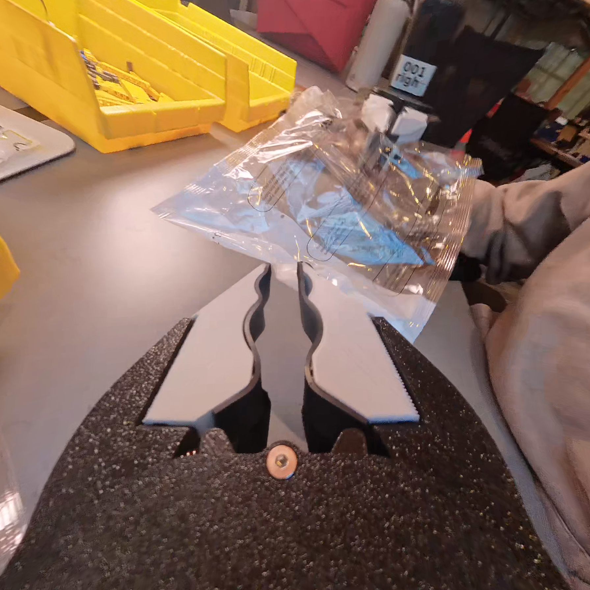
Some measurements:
farther from viewpoint the grey table at [110, 286] vs the white bottle at [380, 37]	the white bottle
farther from viewpoint the surface at [97, 4] vs the surface at [483, 19]	the surface at [483, 19]
farther from viewpoint the surface at [329, 145] vs the red bin at [315, 20]	the red bin at [315, 20]
